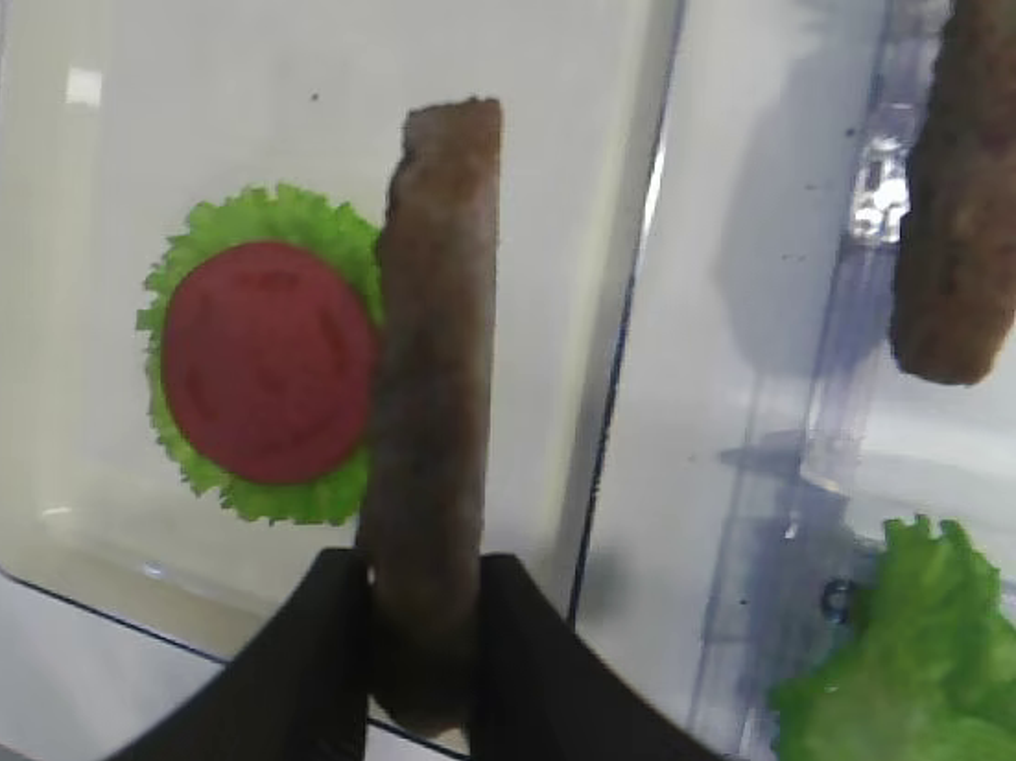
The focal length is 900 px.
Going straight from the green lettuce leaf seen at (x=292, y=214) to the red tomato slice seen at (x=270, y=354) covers 47 millimetres.
